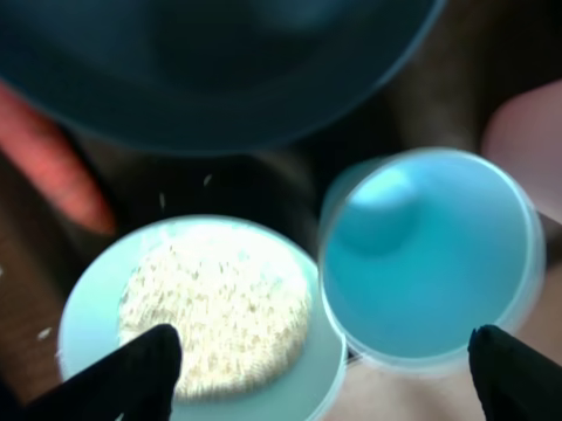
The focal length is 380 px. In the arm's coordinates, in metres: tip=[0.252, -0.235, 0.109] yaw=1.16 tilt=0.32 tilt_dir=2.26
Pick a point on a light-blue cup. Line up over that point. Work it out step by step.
Light-blue cup: pixel (431, 263)
Spot straight below the gripper: (303, 263)
Error right in the image: about 0.061 m
Error up in the image: about -0.006 m
Image right, in the arm's axes = (cos(yaw), sin(yaw)) = (cos(1.16), sin(1.16)) = (0.399, 0.917)
Image up, in the arm's axes = (-sin(yaw), cos(yaw)) = (-0.917, 0.399)
Move = error right * image right + error up * image up = 0.061 * (0.399, 0.917) + (-0.006) * (-0.917, 0.399) = (0.030, 0.054) m
Goal = tip + move = (0.252, -0.235) + (0.030, 0.054) = (0.282, -0.181) m
Distance to move = sqrt(0.030^2 + 0.054^2) = 0.062 m
Lined up already (within 0.02 m)? 0.062 >= 0.02, so no
